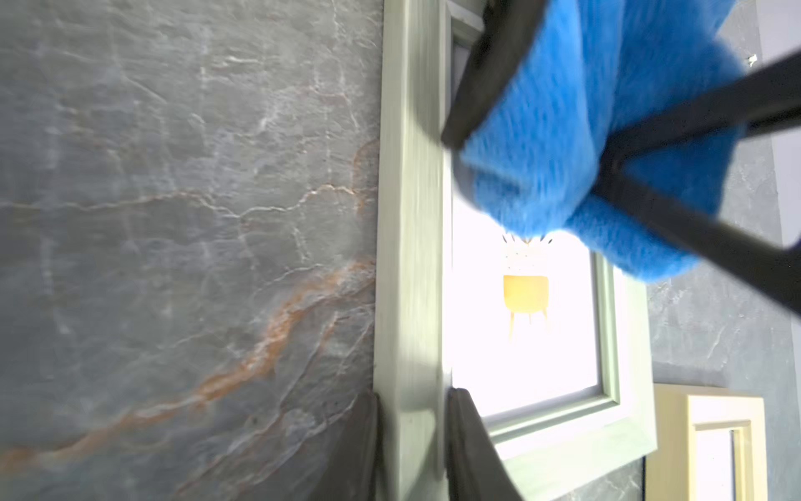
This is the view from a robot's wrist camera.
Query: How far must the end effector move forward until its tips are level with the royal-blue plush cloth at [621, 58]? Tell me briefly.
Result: Estimated 0.04 m.
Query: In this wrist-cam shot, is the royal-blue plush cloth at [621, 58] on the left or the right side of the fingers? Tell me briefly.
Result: Confirmed: right.
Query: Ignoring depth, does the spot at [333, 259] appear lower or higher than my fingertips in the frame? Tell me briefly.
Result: The spot at [333, 259] is higher in the frame.
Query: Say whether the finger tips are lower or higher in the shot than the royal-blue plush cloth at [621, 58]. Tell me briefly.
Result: In the shot, the finger tips appear lower than the royal-blue plush cloth at [621, 58].
